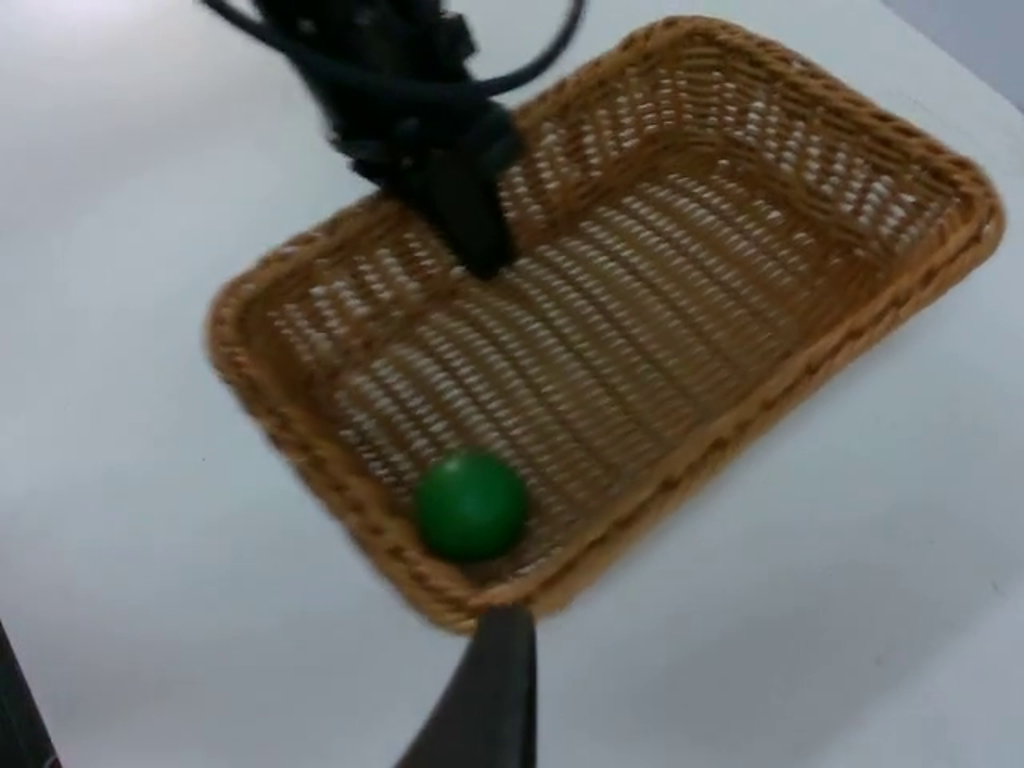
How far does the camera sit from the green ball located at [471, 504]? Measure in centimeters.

~44.8cm

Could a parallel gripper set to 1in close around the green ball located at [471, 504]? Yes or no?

no

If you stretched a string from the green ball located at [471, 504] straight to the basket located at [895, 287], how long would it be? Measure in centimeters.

~21.1cm

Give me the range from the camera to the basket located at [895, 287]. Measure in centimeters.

~43.0cm

